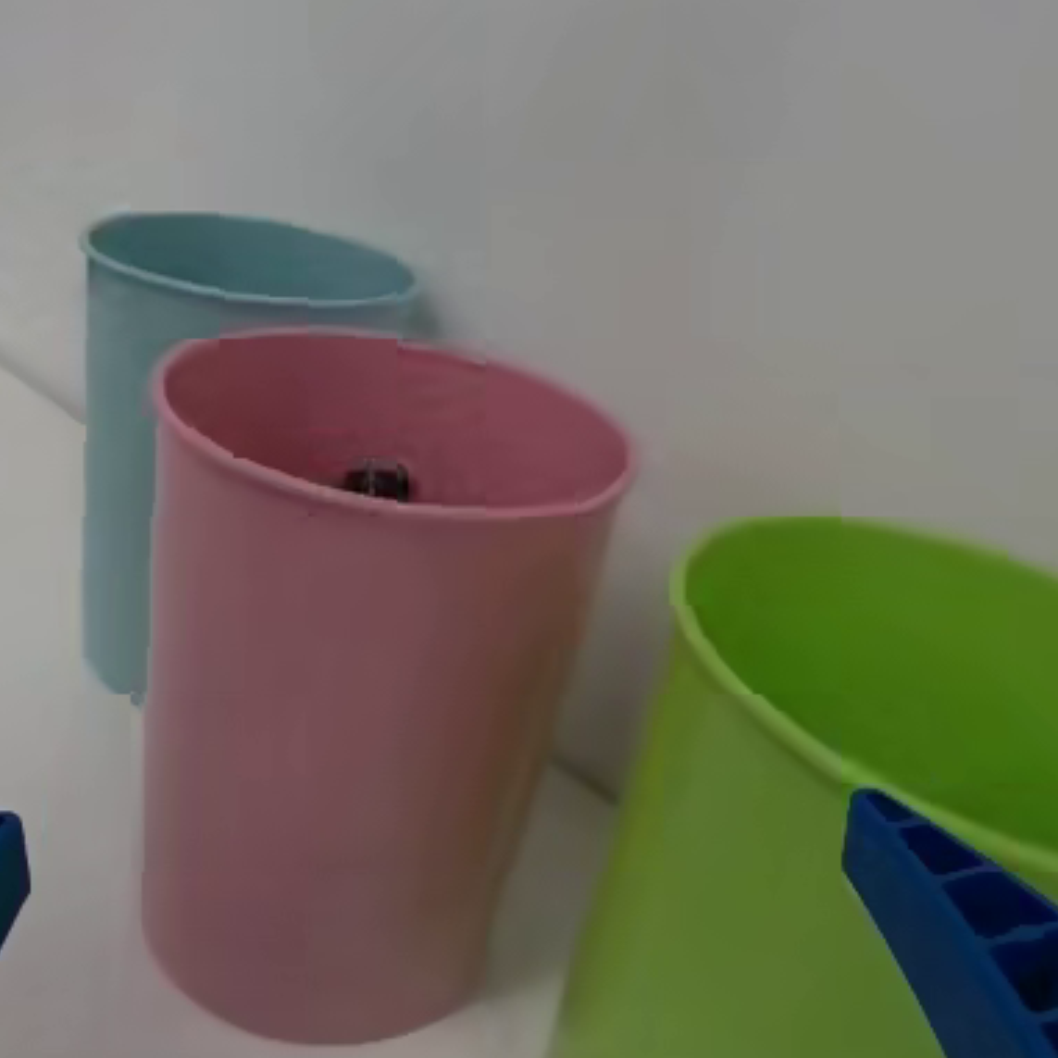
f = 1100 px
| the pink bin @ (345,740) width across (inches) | 5.5 |
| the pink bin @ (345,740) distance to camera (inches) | 13.3 |
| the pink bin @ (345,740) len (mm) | 265 |
